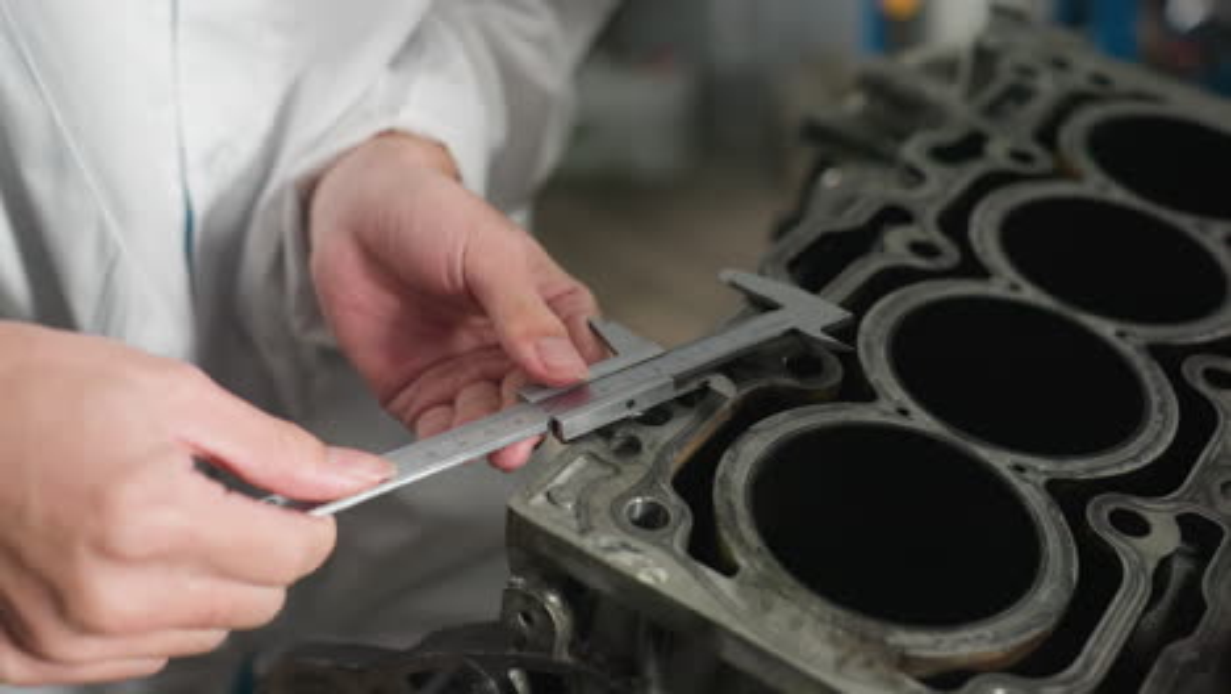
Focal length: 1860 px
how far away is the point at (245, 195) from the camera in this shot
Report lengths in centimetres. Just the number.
66.4
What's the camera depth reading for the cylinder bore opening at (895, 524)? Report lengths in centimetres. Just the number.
57.0
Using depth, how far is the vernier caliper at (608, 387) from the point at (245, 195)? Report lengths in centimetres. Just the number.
18.7
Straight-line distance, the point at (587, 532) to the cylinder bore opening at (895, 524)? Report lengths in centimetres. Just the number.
11.7
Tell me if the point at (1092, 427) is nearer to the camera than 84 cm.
yes
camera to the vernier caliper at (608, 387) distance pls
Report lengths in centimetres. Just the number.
54.8
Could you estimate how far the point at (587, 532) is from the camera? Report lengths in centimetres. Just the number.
50.0
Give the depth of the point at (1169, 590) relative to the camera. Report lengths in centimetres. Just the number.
52.0
